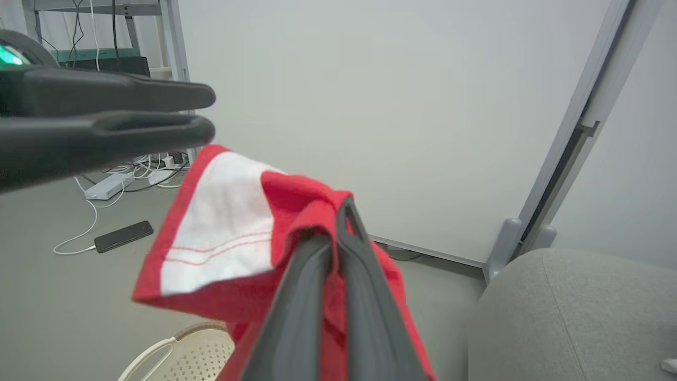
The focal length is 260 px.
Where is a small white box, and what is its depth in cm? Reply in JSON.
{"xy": [109, 186], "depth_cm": 104.6}
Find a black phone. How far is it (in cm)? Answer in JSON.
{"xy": [137, 230], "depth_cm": 84.6}
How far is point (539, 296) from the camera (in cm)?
32.9
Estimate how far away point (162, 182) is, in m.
1.140
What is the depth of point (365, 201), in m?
0.749
